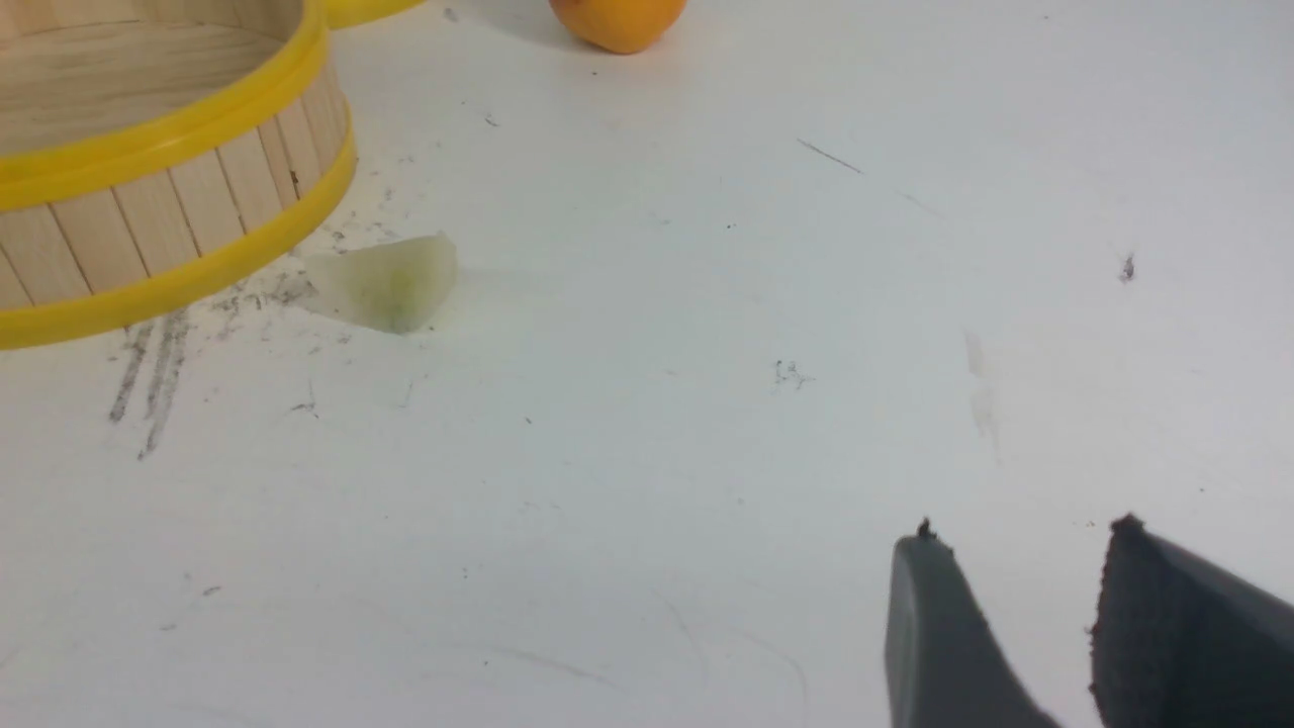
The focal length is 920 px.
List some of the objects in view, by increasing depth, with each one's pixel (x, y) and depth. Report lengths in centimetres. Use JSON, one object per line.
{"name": "yellow object", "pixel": [65, 171], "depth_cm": 29.5}
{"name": "round wooden basket", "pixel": [156, 156], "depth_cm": 31.0}
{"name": "pale green fruit slice", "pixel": [397, 287], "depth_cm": 32.8}
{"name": "yellow object", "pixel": [212, 273], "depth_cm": 34.5}

